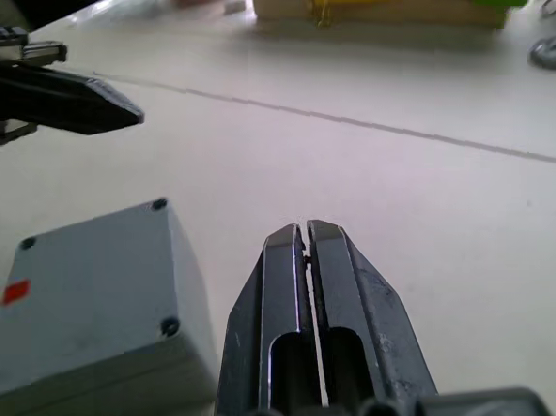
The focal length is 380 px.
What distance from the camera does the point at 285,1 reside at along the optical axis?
46.1 cm

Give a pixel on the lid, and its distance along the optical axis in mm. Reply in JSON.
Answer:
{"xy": [95, 282], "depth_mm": 150}

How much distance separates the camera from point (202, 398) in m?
0.163

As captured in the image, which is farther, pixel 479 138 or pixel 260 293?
pixel 479 138

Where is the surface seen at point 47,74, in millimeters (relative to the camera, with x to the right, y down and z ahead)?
(-115, -67, 188)

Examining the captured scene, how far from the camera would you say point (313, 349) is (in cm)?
6.5

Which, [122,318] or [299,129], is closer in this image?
[122,318]

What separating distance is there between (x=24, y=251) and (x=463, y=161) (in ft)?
0.833

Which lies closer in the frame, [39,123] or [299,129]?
[39,123]

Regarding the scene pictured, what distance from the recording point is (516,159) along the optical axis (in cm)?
24.2

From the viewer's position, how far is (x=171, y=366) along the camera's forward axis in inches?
5.54

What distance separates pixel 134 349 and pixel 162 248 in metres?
0.045

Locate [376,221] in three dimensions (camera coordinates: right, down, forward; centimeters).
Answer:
(5.8, 0.8, 22.2)

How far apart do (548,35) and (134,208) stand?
40.0 centimetres

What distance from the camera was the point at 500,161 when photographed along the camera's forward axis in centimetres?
24.3

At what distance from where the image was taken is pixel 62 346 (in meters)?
0.131

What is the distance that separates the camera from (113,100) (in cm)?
19.4

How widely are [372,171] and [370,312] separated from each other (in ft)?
0.646
